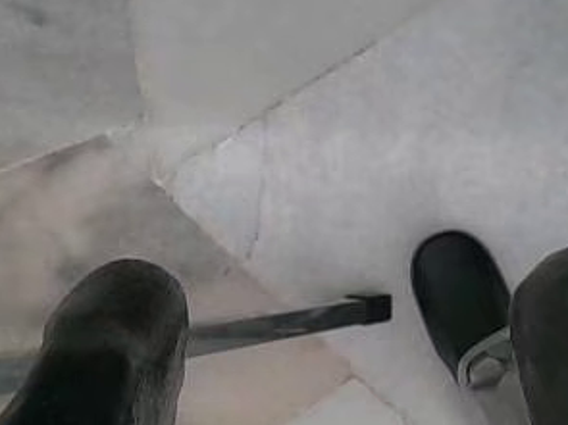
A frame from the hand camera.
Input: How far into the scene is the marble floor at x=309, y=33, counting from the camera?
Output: About 24.6 inches.
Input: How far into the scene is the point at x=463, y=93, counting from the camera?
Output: About 24.0 inches.
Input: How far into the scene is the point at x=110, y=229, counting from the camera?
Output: About 25.8 inches.
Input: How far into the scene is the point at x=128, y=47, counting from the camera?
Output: About 25.5 inches.
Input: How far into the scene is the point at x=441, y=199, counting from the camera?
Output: About 24.2 inches.
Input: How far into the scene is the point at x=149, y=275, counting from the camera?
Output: About 3.9 inches.
